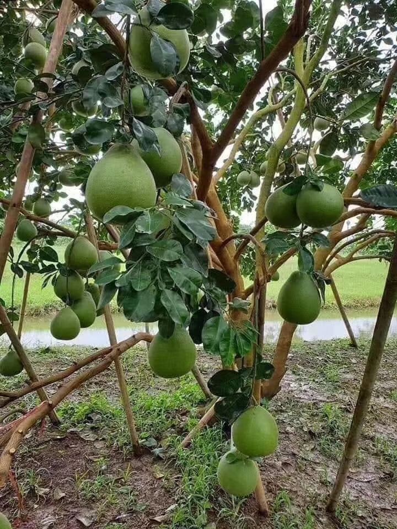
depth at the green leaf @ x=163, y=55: 4.3 feet
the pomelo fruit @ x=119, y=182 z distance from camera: 4.3 feet
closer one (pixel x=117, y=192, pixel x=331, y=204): pixel x=117, y=192
